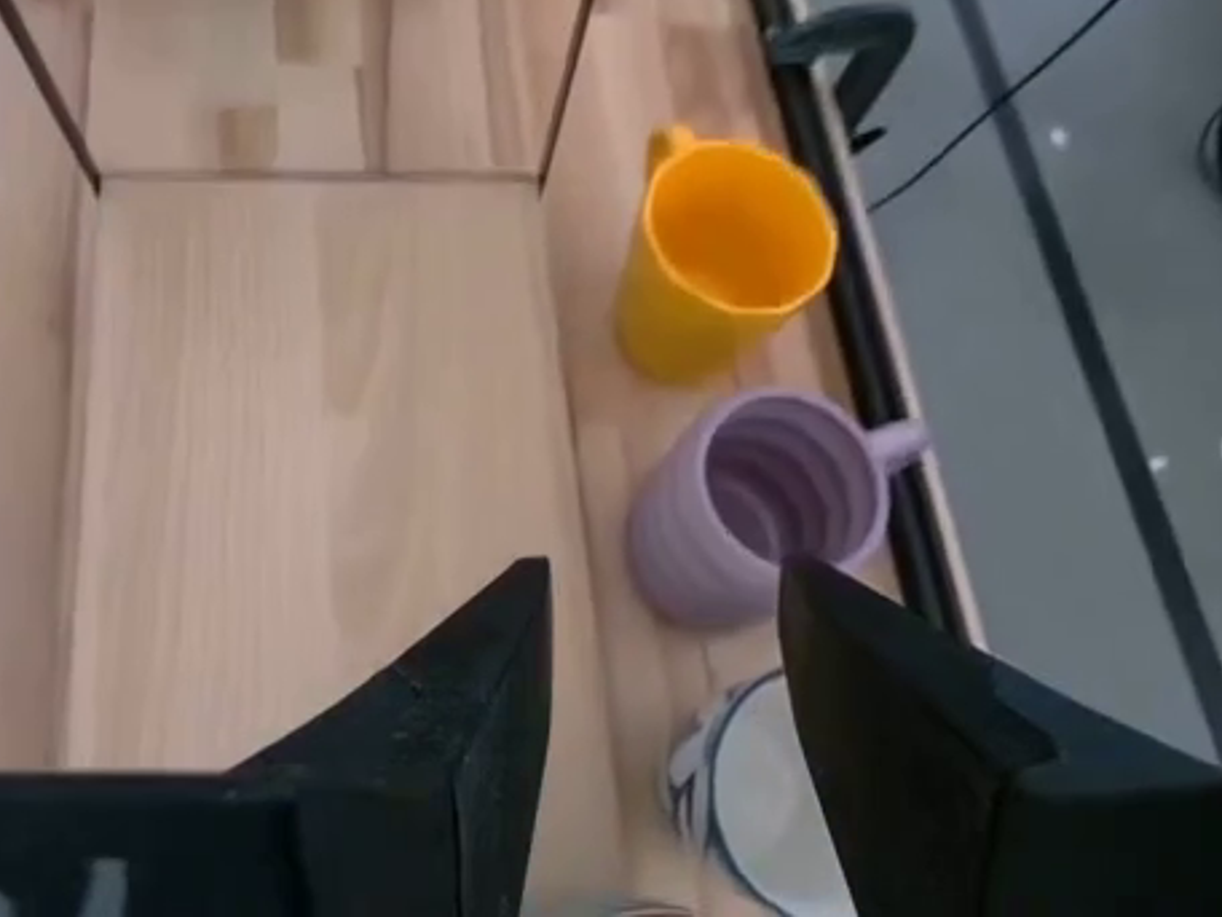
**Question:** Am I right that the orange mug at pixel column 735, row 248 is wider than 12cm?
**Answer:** no

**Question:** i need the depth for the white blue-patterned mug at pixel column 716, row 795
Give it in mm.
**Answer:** 296mm

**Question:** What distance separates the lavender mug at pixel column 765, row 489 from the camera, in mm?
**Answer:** 388mm

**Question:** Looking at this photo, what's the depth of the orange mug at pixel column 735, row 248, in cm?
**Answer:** 42.8cm

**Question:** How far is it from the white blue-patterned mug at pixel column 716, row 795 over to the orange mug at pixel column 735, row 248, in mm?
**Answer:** 254mm

